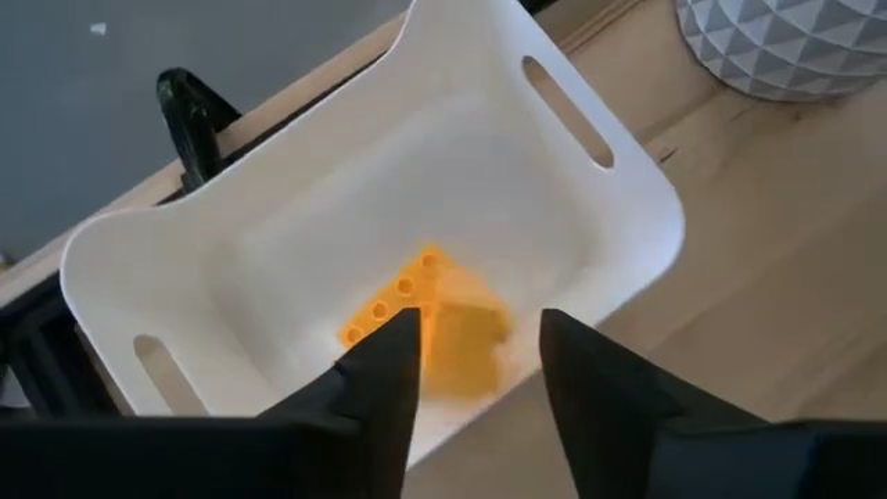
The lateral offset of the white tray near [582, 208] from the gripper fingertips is 6 cm to the right.
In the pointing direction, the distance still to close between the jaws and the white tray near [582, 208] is 13 cm.
